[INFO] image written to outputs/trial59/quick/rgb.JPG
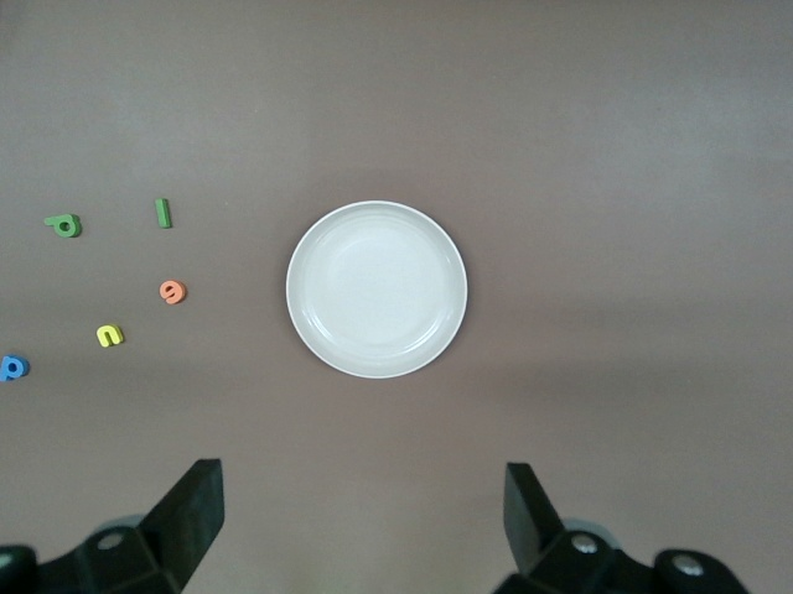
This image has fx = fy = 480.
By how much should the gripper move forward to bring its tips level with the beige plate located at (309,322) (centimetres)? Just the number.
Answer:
38.2
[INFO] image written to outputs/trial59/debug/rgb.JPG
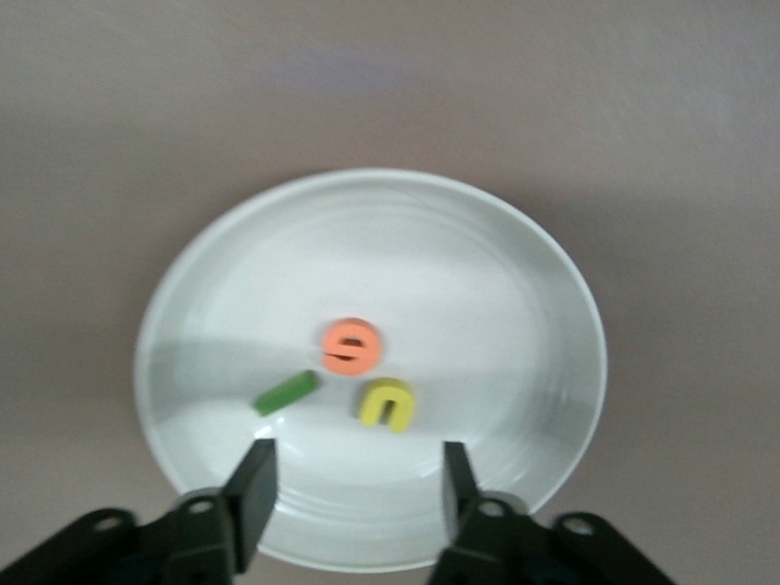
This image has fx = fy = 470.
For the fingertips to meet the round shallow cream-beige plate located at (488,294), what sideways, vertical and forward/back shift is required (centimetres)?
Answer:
5.3 to the right, 5.4 up, 4.9 forward
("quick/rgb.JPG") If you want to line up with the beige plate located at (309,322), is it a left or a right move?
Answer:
left
